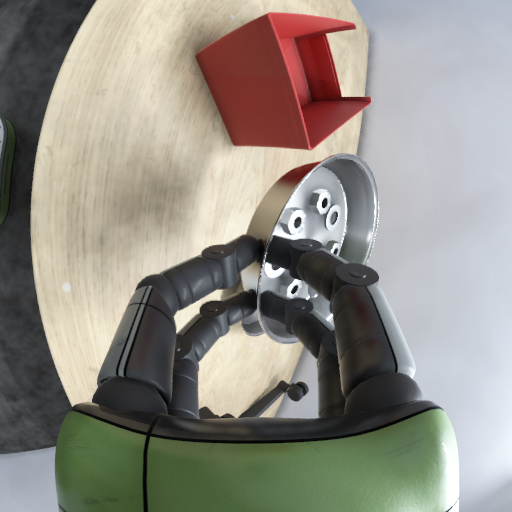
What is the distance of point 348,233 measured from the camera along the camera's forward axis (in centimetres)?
21.8

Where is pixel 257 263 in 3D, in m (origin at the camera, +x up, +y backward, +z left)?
(-0.004, -0.122, -0.001)

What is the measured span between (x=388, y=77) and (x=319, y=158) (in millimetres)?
449

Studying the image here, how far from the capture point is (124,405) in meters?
0.03

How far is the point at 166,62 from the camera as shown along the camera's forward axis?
181 mm

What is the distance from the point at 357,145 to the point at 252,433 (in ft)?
2.41

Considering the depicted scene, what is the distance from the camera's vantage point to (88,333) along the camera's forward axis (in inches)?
8.57

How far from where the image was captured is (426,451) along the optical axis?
0.02 metres

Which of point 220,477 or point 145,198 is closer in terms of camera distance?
point 220,477

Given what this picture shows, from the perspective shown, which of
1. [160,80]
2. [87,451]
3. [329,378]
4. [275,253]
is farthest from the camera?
[160,80]

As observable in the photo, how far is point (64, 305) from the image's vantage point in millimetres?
189

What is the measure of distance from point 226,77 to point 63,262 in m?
0.27

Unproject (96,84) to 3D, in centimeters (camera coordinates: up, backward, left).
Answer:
(16.9, -14.2, 15.7)

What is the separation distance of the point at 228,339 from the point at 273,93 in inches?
16.01

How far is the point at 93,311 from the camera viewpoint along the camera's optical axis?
0.716 ft

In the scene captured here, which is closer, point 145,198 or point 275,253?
point 275,253

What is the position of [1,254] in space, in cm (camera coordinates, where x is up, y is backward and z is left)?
(0.6, -54.9, 110.1)

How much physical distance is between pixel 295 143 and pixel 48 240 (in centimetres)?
27.5

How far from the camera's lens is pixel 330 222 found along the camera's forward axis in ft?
0.64

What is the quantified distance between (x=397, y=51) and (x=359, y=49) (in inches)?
5.84

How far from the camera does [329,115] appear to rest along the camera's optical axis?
284 millimetres

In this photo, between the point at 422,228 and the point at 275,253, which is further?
the point at 422,228

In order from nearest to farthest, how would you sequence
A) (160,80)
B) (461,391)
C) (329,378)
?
(329,378) → (160,80) → (461,391)
